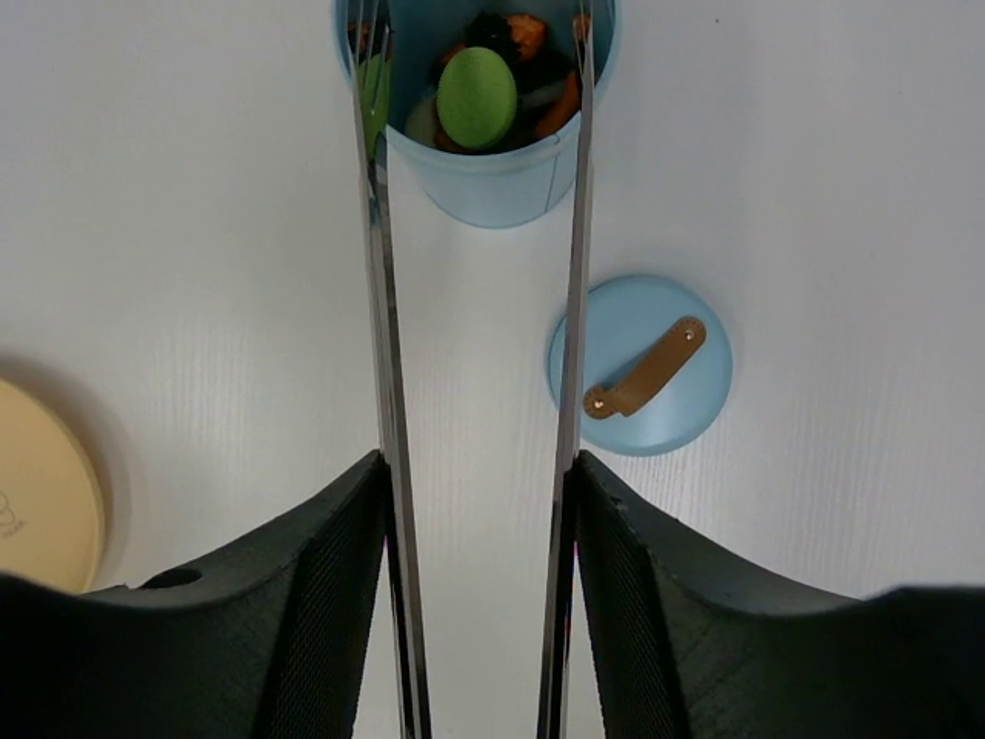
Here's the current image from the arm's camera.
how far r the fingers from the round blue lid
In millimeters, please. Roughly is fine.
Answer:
213
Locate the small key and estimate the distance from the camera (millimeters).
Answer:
not visible
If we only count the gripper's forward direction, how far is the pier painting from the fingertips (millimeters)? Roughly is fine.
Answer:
can't see any pier painting
